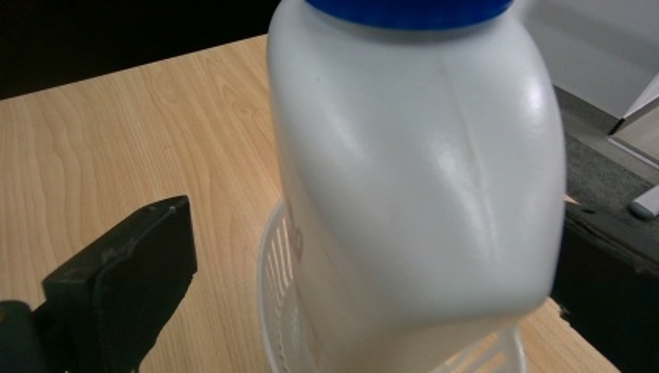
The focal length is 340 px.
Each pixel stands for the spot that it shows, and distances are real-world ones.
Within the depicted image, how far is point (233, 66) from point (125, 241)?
42.4 centimetres

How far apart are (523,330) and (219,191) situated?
0.843 ft

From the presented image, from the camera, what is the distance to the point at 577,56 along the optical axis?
1.247m

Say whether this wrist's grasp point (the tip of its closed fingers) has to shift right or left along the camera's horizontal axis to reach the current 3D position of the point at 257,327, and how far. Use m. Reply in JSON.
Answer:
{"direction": "left", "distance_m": 0.056}

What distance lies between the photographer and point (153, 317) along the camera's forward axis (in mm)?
69

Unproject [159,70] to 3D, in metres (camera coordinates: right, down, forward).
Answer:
(-0.221, -0.150, 0.437)

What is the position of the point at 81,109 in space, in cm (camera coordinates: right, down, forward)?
(-28.2, -8.7, 38.2)

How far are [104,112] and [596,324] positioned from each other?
450 millimetres

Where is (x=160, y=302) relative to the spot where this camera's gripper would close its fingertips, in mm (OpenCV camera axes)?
(-45, 18, -40)

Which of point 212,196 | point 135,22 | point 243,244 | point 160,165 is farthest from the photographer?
point 135,22

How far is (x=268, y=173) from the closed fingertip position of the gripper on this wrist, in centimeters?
21.5

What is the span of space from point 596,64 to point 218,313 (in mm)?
1517

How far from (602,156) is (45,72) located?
5.992ft

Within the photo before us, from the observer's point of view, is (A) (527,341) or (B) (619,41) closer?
(A) (527,341)

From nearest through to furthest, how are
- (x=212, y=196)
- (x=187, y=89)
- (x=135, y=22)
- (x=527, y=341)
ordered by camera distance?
(x=527, y=341), (x=212, y=196), (x=187, y=89), (x=135, y=22)

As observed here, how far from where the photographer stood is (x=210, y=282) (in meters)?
0.245

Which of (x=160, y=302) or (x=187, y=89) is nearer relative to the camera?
(x=160, y=302)

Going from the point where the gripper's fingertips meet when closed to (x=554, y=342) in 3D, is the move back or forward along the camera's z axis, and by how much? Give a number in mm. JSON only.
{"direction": "forward", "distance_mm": 106}

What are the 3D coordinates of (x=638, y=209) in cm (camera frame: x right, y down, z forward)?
(92.7, 6.9, 100.6)

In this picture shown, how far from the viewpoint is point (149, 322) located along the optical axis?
68 millimetres

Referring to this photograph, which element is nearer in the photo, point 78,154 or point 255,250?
point 255,250

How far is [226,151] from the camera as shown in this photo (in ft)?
1.105

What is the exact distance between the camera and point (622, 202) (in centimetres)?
105.1

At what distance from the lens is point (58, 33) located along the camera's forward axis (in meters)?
0.955

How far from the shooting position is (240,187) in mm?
305

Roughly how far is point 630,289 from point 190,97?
0.420 metres

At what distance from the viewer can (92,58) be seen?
1045 millimetres
